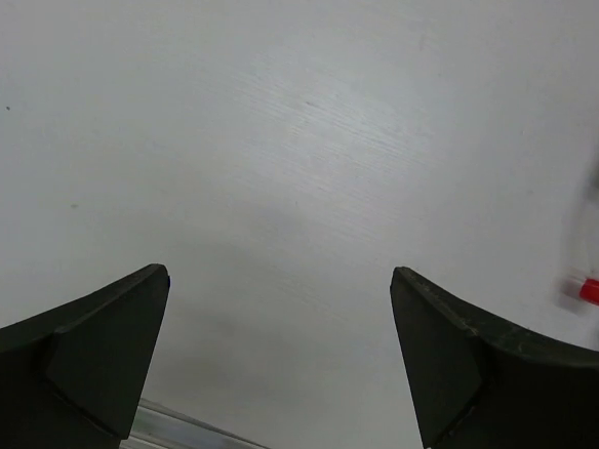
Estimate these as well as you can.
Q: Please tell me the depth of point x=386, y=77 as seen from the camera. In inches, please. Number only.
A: 13.6
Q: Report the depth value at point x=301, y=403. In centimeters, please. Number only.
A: 35.4
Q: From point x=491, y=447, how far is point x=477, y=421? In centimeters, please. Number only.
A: 0.5
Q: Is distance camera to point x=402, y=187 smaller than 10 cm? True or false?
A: false
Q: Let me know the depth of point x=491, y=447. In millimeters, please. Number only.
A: 77
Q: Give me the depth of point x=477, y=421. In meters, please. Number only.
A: 0.081
